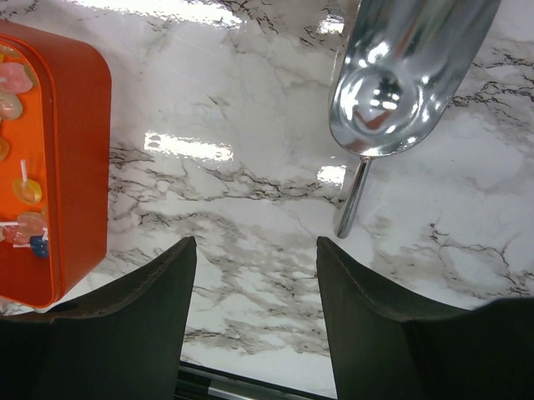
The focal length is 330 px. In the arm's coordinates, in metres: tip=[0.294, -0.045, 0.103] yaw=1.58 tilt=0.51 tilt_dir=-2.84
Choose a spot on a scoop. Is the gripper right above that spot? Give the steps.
Scoop: pixel (412, 49)
Spot straight below the gripper: (280, 181)
Gap right in the picture ≈ 0.070 m
Gap up in the picture ≈ 0.083 m
Picture right, in the arm's axes = (cos(yaw), sin(yaw)) = (cos(1.58), sin(1.58)) = (-0.009, 1.000)
Picture up, in the arm's axes = (-sin(yaw), cos(yaw)) = (-1.000, -0.009)
Move = gap right × picture right + gap up × picture up = 0.070 × (-0.009, 1.000) + 0.083 × (-1.000, -0.009) = (-0.084, 0.069) m
Goal = tip + move = (0.294, -0.045) + (-0.084, 0.069) = (0.210, 0.024) m
Length of the move = √((-0.084)² + 0.069²) = 0.109 m
Lined up (within 0.02 m)? 0.109 ≥ 0.02, so no
